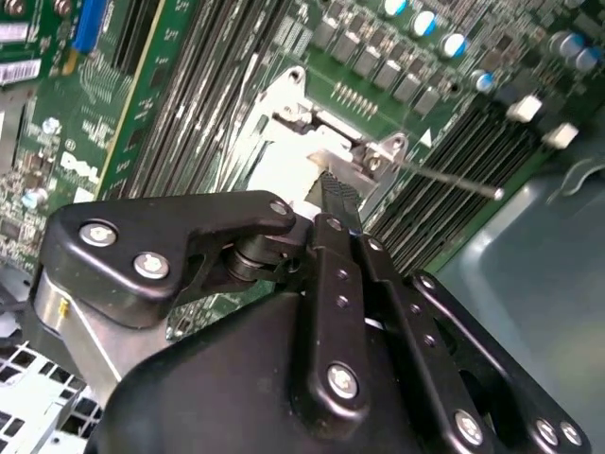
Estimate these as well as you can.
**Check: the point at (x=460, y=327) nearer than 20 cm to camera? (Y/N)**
Y.

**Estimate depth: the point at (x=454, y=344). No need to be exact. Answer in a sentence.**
Along the camera's viewing axis, the point at (x=454, y=344) is 11 cm out.

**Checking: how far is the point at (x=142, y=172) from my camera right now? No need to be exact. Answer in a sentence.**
From the lens, the point at (x=142, y=172) is about 19 cm away.

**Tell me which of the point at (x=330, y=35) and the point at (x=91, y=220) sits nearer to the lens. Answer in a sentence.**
Out of the point at (x=330, y=35) and the point at (x=91, y=220), closest to the camera is the point at (x=91, y=220).

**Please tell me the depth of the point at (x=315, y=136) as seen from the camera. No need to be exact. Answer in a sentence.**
From where the picture was taken, the point at (x=315, y=136) is about 17 cm away.

